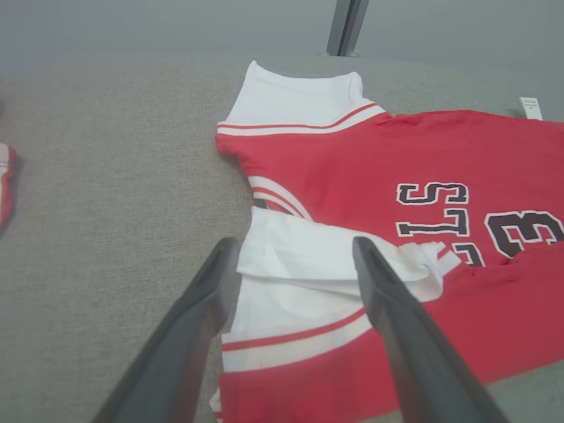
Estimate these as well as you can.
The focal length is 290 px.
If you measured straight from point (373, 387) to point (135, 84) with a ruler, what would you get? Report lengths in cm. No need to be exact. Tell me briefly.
33cm or so.
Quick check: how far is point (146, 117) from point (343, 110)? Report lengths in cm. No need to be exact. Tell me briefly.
roughly 18cm
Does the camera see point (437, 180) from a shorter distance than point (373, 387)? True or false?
false
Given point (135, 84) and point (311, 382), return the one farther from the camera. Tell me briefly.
Point (135, 84) is further away.
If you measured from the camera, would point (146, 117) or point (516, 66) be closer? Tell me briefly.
Point (146, 117), I think.
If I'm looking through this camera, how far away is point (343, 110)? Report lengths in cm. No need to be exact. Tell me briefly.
Depth: 27cm.
